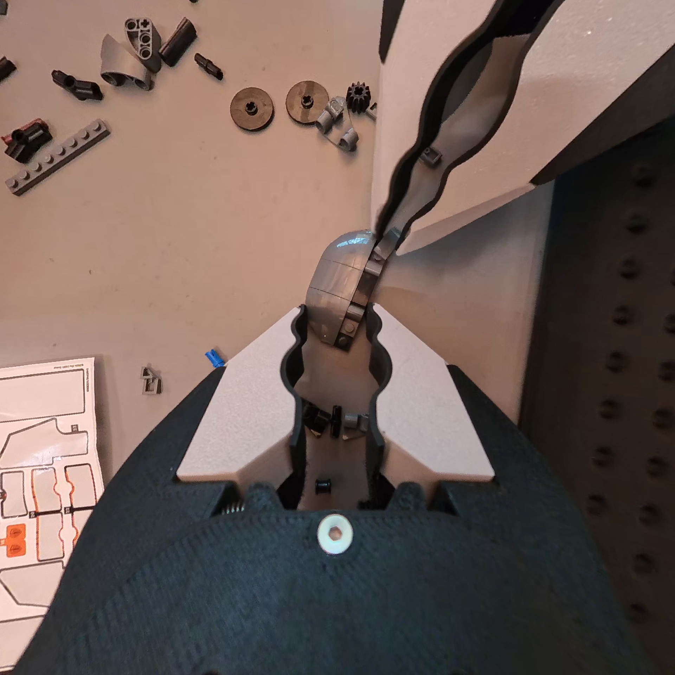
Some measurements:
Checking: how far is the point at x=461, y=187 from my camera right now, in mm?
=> Roughly 100 mm from the viewpoint.
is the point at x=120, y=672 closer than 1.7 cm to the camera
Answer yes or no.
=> No
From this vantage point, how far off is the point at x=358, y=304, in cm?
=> Somewhere near 14.4 cm.
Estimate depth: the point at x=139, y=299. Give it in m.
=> Depth: 0.158 m.
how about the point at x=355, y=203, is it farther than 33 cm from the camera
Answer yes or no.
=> No
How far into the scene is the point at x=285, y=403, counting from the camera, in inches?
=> I'd say 3.1 in.
